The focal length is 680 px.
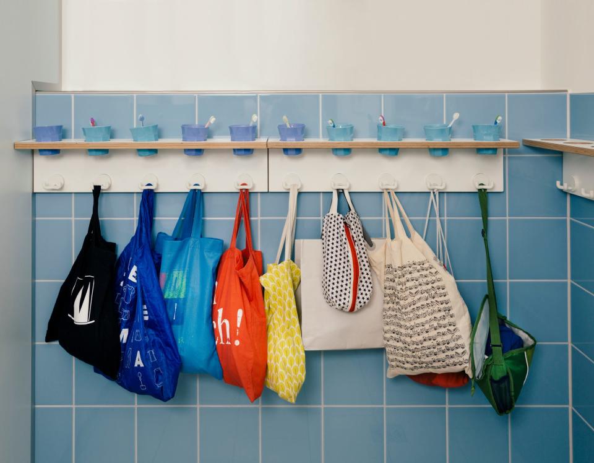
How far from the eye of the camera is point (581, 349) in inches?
71.6

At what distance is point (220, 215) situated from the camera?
1893 millimetres

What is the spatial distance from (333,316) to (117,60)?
0.96 m

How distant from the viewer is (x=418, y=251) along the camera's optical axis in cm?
177

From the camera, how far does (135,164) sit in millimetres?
1873

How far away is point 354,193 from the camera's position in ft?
6.20

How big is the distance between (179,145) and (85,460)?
3.10ft

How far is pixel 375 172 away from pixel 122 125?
72 cm

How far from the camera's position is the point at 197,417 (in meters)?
1.92

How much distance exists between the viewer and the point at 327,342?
5.95 feet

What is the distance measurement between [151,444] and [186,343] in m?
0.37

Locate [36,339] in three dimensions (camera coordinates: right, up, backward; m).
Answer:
(-0.74, -0.31, -1.92)

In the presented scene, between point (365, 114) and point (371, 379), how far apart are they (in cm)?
74

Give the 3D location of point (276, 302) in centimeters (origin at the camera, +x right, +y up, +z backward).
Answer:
(-5, -19, -179)

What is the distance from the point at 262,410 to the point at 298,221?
55 cm

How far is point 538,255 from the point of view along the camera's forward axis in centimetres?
189

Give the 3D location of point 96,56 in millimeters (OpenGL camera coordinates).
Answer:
(-580, 508, -1962)

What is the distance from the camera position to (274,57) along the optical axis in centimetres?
196
